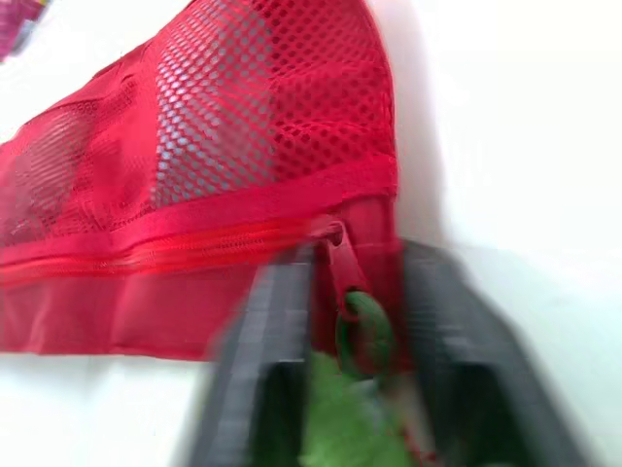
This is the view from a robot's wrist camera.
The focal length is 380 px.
Prompt: The surface at <466, 82> is how far from the camera? Measure in m. A rough figure will do.
Response: 0.11

Prompt: what depth is the surface at <264, 177> at
Measure in m. A rough figure will do.
Response: 0.11

Prompt: Checking: how far is the surface at <170, 222> from my camera right now? Measure in m. A rough figure will do.
Response: 0.13

Prompt: Less than 0.065 meters from the camera: is that where the surface at <511, 150> is? Return a boolean.
Response: false

Prompt: Give me the range from the camera to the surface at <244, 216>. Measure in m. A rough figure will do.
Response: 0.11

Prompt: I need to know which is nearer the camera, the surface at <86, 243> or the surface at <507, 140>.
Response: surface at <507, 140>

